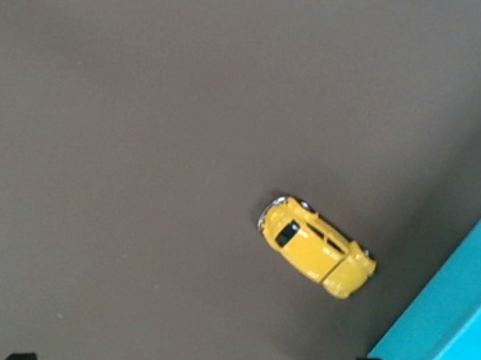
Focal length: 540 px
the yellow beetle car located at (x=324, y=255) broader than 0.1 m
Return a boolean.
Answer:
False
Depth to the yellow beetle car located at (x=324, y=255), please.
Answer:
45 cm.
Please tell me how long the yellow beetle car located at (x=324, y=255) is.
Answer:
11 cm.
